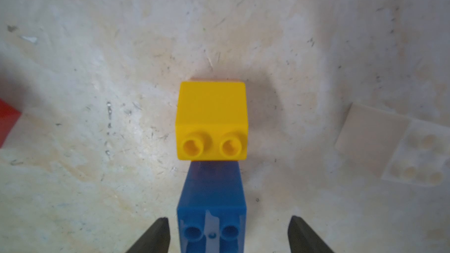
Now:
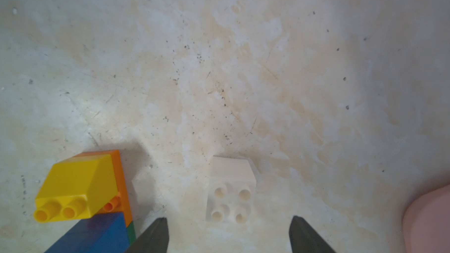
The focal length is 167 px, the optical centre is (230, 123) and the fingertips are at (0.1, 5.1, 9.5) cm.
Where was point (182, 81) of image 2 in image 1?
out of view
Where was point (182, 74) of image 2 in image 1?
out of view
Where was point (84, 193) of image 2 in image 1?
[244, 125]
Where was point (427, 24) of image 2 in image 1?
out of view
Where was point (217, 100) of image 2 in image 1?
[385, 23]
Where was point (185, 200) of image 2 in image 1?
[304, 155]
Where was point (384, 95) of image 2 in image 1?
out of view
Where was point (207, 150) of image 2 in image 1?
[348, 94]
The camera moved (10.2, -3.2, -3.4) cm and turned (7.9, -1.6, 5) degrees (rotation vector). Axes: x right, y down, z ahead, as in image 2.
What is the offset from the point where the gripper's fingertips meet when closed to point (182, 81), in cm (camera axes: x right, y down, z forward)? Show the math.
Same point in image 1: out of view, so can't triangulate
Depth ≈ 13.5 cm
Right of the camera ≈ -3.9 cm
Down from the camera ≈ -3.2 cm
From the fingertips = (right, down, depth) - fingertips = (-3.9, -3.2, 13.5) - (0.1, 5.1, 9.5) = (-4.0, -8.3, 4.0) cm
Would the fingertips close on that exact spot? no
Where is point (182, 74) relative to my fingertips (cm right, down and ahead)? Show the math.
Same point in image 1: out of view, so can't triangulate
Depth ≈ 13.4 cm
Right of the camera ≈ -3.9 cm
Down from the camera ≈ -3.7 cm
From the fingertips = (right, down, depth) - fingertips = (-3.9, -3.7, 13.4) - (0.1, 5.1, 9.5) = (-4.0, -8.8, 3.9) cm
Would the fingertips close on that exact spot? no
